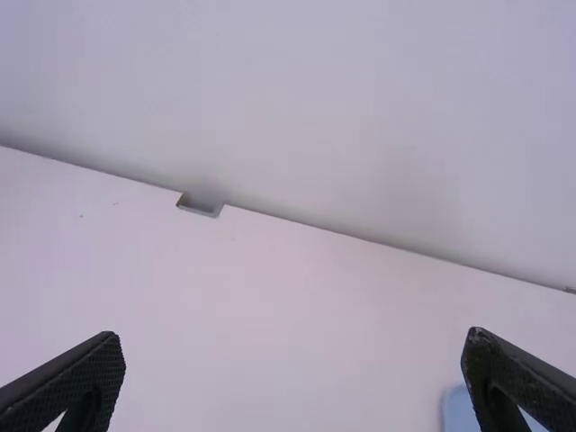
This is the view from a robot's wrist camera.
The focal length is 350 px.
Question: Of the spot at pixel x=153, y=251 and the spot at pixel x=406, y=379, which is a longer way from the camera?
Answer: My answer is the spot at pixel x=153, y=251.

Question: closest to cam between the spot at pixel x=181, y=382 and the spot at pixel x=61, y=33?
Answer: The spot at pixel x=181, y=382, it seems.

Question: Measure the straight-line distance from the spot at pixel x=274, y=376 to the spot at pixel x=181, y=382. No need to be exact.
Answer: Approximately 0.10 metres.

Question: Which one is closer up, the spot at pixel x=139, y=199 or the spot at pixel x=274, y=376?
Answer: Looks like the spot at pixel x=274, y=376.

Question: How far is the spot at pixel x=373, y=242 from where the picture was taken? No need to be exact.
Answer: The depth is 0.55 metres.

Question: How far is the spot at pixel x=153, y=251 to the spot at pixel x=61, y=33? No need to be exact.
Answer: It comes to 0.28 metres.

